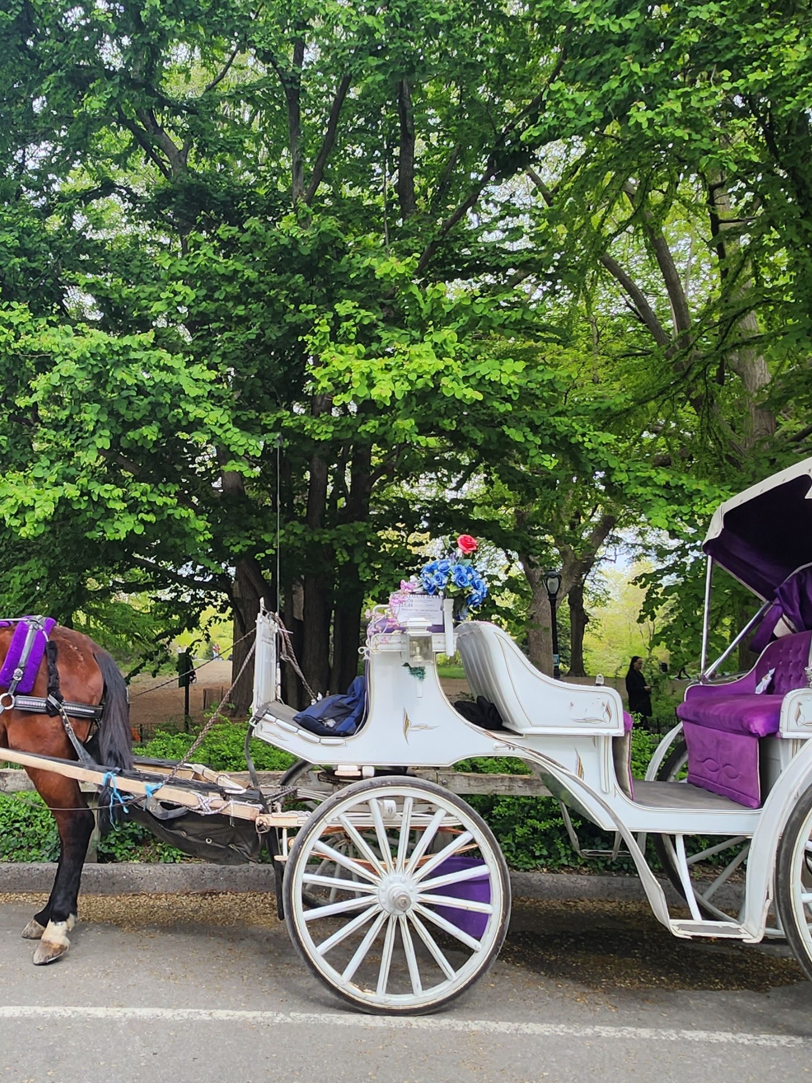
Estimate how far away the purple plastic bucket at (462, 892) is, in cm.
379.9
